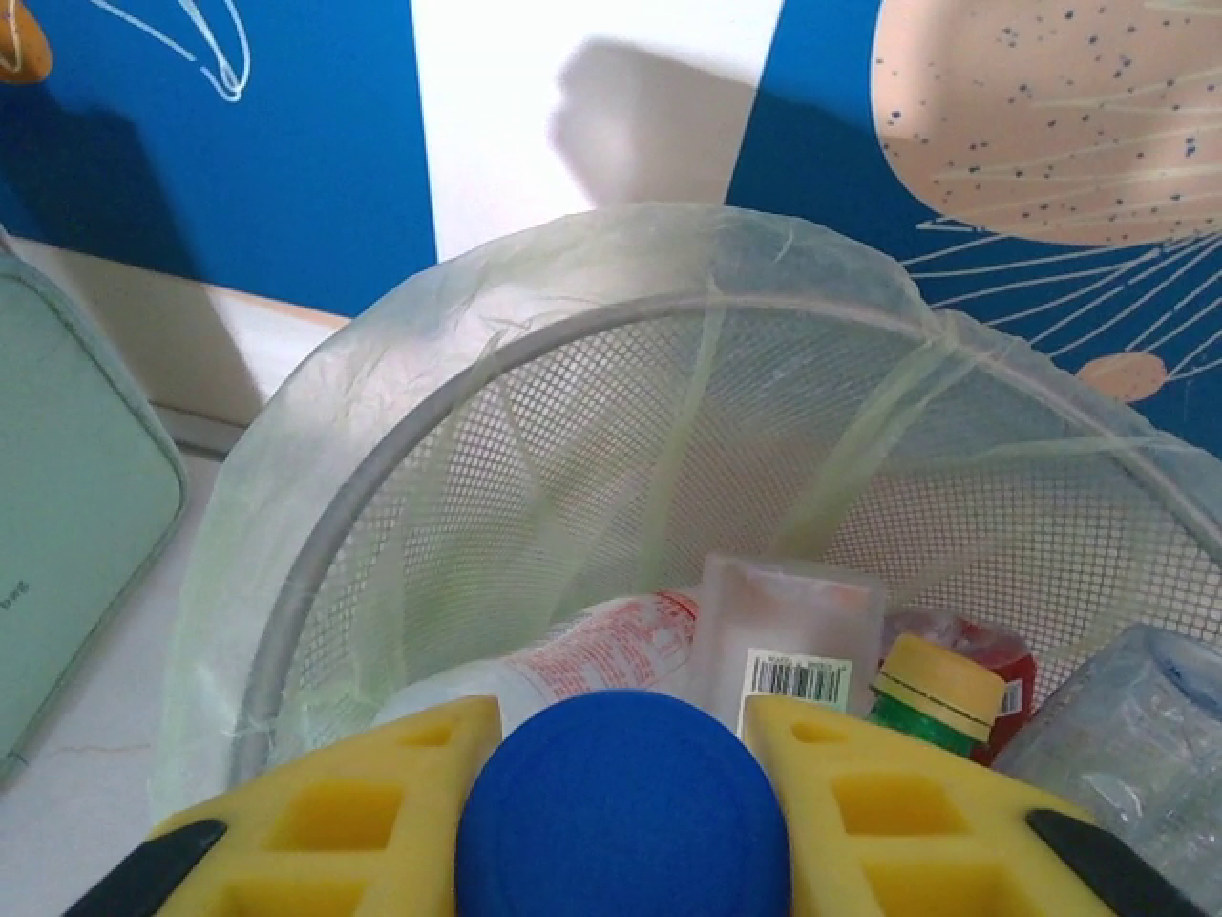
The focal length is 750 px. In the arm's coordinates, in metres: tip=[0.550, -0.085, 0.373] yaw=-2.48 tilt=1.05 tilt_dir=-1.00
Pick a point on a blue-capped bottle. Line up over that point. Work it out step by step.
Blue-capped bottle: at (621, 822)
Spot straight below the gripper: (624, 736)
Gap right in the picture: about -0.003 m
Gap up in the picture: about -0.013 m
Picture right, in the arm's axes = (cos(yaw), sin(yaw)) = (cos(-2.48), sin(-2.48)) = (-0.789, -0.614)
Picture up, in the arm's axes = (-sin(yaw), cos(yaw)) = (0.614, -0.789)
Move = gap right * picture right + gap up * picture up = -0.003 * (-0.789, -0.614) + (-0.013) * (0.614, -0.789) = (-0.006, 0.012) m
Target = tip + move = (0.550, -0.085) + (-0.006, 0.012) = (0.544, -0.073) m
Length of the move = sqrt((-0.006)^2 + 0.012^2) = 0.013 m
Lined up before moving (within 0.02 m)? 0.013 < 0.02, so yes
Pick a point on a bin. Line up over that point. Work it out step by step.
Bin: at (573, 478)
Spot straight below the gripper: (624, 736)
Gap right in the picture: about 0.004 m
Gap up in the picture: about 0.125 m
Picture right, in the arm's axes = (cos(yaw), sin(yaw)) = (cos(-2.48), sin(-2.48)) = (-0.789, -0.614)
Picture up, in the arm's axes = (-sin(yaw), cos(yaw)) = (0.614, -0.789)
Move = gap right * picture right + gap up * picture up = 0.004 * (-0.789, -0.614) + 0.125 * (0.614, -0.789) = (0.074, -0.101) m
Target = tip + move = (0.550, -0.085) + (0.074, -0.101) = (0.624, -0.186) m
Length of the move = sqrt(0.074^2 + (-0.101)^2) = 0.125 m
Lined up before moving (within 0.02 m)? 0.125 >= 0.02, so no
